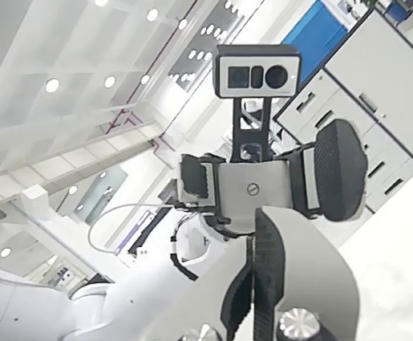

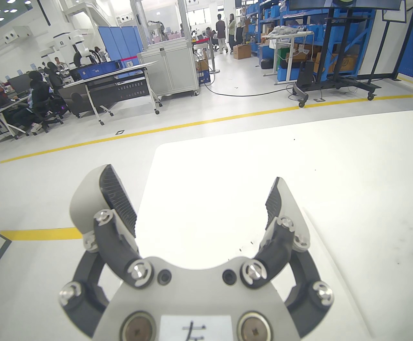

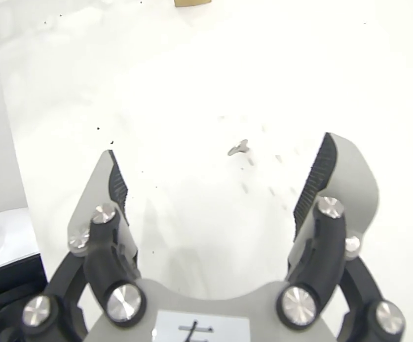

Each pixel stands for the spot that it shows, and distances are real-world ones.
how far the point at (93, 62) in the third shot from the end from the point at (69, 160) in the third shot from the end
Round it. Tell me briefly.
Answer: Close to 1.5 m.
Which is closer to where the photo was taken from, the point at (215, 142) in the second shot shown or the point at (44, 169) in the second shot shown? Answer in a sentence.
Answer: The point at (215, 142) in the second shot shown is the nearer one.
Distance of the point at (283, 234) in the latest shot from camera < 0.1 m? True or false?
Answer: false
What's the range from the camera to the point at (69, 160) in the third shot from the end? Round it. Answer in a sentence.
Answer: Its depth is about 6.2 m.
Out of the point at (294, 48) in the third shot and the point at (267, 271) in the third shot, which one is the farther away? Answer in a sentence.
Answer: The point at (294, 48) in the third shot is further.
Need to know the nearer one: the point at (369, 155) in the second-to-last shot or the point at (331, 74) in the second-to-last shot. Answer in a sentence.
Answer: That would be the point at (369, 155) in the second-to-last shot.
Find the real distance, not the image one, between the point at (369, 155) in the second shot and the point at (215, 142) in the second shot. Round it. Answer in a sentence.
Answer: It's about 0.4 m.
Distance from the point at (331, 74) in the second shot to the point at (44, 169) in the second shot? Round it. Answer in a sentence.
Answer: That's roughly 4.6 m.
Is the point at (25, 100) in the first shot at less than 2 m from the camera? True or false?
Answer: false
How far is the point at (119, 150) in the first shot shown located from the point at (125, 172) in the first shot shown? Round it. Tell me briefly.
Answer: 0.4 m or so.
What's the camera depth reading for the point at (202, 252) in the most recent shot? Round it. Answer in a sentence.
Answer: I'd estimate 0.2 m.
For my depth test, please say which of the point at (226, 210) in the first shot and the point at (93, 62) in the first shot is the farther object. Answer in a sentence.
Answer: The point at (93, 62) in the first shot is more distant.
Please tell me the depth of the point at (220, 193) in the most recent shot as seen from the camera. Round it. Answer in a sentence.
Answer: The depth is 0.2 m.
